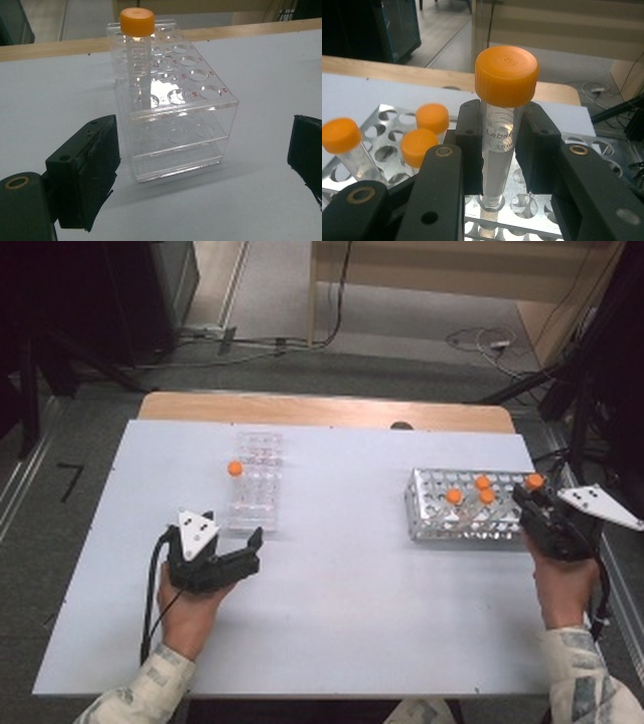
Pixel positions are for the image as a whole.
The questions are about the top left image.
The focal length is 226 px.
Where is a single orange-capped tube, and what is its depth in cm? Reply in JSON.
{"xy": [137, 31], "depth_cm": 13.5}
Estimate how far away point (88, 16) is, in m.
2.27
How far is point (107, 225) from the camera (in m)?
0.16
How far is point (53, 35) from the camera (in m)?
1.91
